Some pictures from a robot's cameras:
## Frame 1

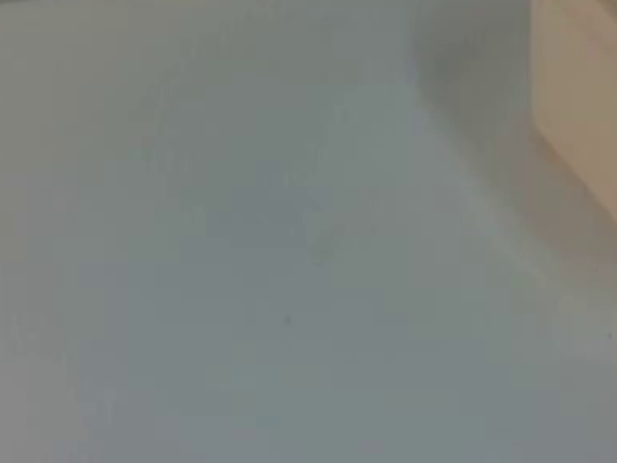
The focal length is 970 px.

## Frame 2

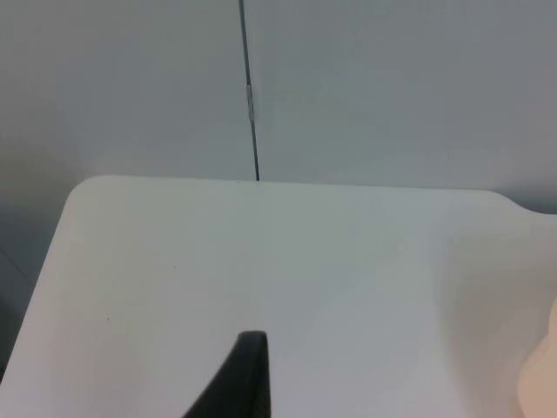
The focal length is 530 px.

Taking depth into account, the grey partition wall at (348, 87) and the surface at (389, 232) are 17.1 centimeters apart.
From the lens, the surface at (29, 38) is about 46.8 centimeters away.
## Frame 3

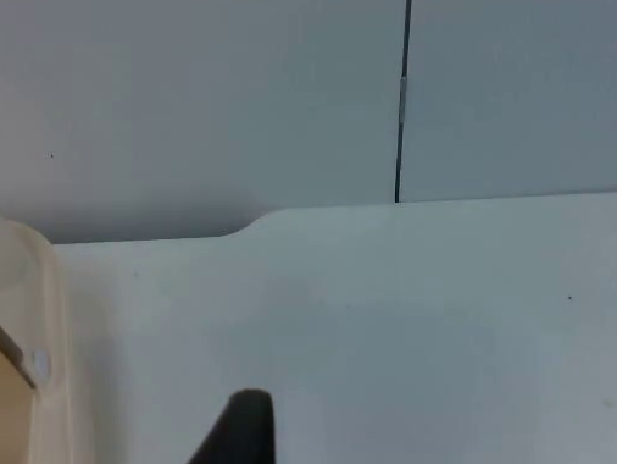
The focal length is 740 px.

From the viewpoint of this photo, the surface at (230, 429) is 9.9 centimeters away.
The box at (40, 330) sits 43.2 centimeters from the camera.
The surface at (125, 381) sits 57.7 centimeters from the camera.
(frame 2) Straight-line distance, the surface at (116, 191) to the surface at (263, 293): 21.8 centimeters.
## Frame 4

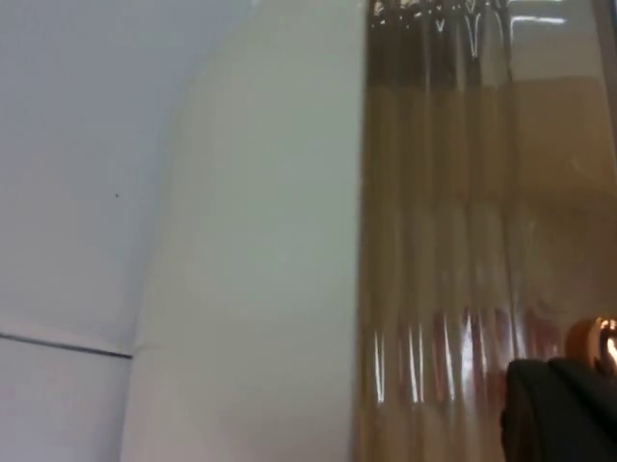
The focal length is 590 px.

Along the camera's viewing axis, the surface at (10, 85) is 35.1 centimeters out.
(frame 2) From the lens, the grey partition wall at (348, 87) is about 49.4 centimeters away.
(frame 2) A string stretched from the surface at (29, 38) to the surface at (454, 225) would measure 45.5 centimeters.
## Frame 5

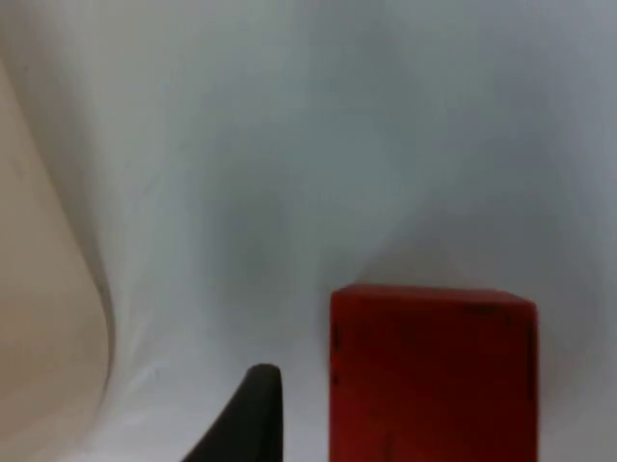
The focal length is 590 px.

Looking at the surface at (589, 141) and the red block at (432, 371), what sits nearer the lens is the red block at (432, 371).
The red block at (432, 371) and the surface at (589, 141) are 9.5 centimeters apart.
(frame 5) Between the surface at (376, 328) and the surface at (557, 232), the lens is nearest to the surface at (376, 328).
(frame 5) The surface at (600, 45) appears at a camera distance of 18.3 centimeters.
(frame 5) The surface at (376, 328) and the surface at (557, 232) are 7.7 centimeters apart.
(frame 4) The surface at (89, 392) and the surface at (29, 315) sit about 9.0 centimeters from each other.
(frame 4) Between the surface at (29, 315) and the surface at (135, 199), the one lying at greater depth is the surface at (135, 199).
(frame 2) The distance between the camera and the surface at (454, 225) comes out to 58.6 centimeters.
